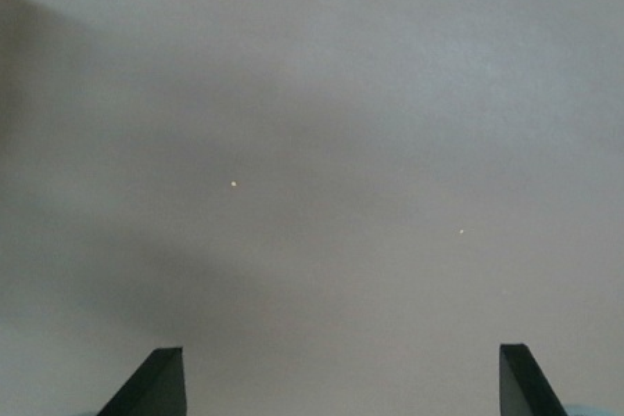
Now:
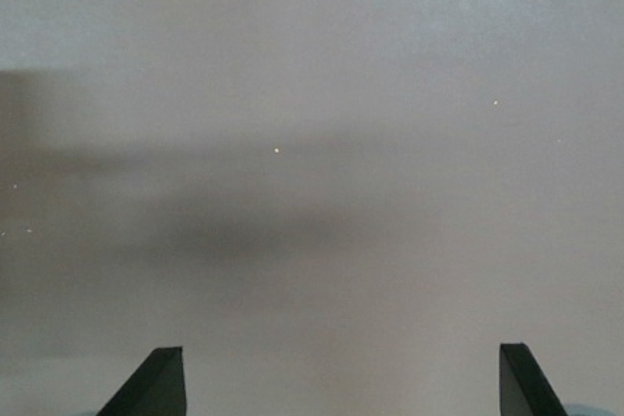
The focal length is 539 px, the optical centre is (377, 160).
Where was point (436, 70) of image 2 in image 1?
[420, 175]
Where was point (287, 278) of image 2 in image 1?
[190, 307]
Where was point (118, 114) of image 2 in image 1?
[92, 79]
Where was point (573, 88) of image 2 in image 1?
[538, 248]
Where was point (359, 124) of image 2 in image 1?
[325, 193]
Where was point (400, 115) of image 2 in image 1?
[367, 203]
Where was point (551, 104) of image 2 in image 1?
[511, 254]
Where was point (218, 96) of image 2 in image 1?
[200, 106]
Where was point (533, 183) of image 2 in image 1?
[463, 319]
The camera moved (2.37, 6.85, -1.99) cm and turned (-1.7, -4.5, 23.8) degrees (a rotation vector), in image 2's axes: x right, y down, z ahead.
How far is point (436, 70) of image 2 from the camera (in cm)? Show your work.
Same point in image 1: (420, 175)
Lens distortion: small
Without the rotation = (420, 175) rotated by (1.7, 4.5, -23.8) degrees = (461, 132)
Parallax in y = 132 − 70 = 62 px
Pixels from centre = 132 − 160 = -28 px
Depth = (focal length × move down − pixels from centre × move ahead) ÷ parallax = (539 × 6.85 − (-28) × (-1.99)) ÷ 62 = (3692.15 − 55.72) ÷ 62 = 3636.43 ÷ 62 = 58.7 cm
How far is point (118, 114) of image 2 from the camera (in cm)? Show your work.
Same point in image 1: (92, 79)
Lens distortion: small
Without the rotation = (92, 79) rotated by (1.7, 4.5, -23.8) degrees = (132, 176)
Parallax in y = 176 − 114 = 62 px
Pixels from centre = 176 − 160 = 16 px
Depth = (focal length × move down − pixels from centre × move ahead) ÷ parallax = (539 × 6.85 − 16 × (-1.99)) ÷ 62 = (3692.15 − (-31.84)) ÷ 62 = 3723.99 ÷ 62 = 60.1 cm
